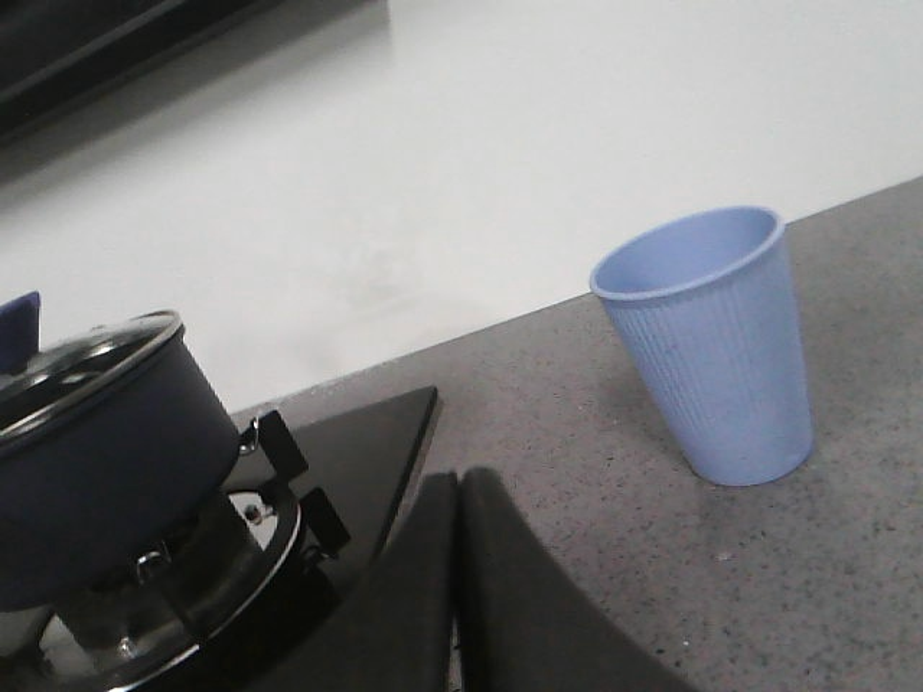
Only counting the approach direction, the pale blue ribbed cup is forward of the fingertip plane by sixteen centimetres.
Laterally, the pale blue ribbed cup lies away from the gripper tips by ten centimetres to the right.
